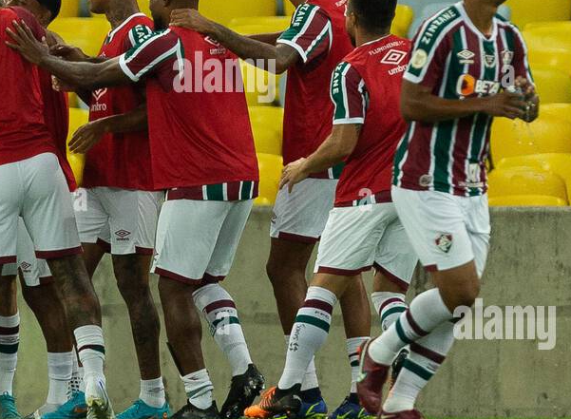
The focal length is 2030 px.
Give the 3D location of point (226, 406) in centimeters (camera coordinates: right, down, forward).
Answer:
(-28, 94, 976)

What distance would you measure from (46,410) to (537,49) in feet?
14.7

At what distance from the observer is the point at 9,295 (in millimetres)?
10077

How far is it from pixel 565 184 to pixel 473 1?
3.66 m

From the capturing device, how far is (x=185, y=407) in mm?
9775

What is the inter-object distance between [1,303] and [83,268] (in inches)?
29.5

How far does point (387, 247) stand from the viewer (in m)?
9.50

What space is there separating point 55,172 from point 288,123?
126 centimetres

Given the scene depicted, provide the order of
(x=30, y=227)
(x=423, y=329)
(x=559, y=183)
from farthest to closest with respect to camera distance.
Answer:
(x=559, y=183) > (x=30, y=227) > (x=423, y=329)

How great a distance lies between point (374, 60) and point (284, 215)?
36.5 inches

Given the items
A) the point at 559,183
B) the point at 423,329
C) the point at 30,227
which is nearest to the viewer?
the point at 423,329

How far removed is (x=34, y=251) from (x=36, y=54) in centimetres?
101

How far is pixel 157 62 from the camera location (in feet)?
30.8

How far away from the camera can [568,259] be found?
10.6 m

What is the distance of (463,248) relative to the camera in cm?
789

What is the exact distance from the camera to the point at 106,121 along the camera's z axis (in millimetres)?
9719

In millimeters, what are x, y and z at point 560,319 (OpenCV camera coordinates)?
(1424, 570, 10622)

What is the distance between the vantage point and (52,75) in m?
9.48

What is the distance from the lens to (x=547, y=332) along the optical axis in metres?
10.6

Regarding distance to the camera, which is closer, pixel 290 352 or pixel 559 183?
pixel 290 352

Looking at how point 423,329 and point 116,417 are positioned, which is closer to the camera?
point 423,329

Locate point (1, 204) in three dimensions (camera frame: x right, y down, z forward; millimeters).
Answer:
(-1299, -21, 9262)
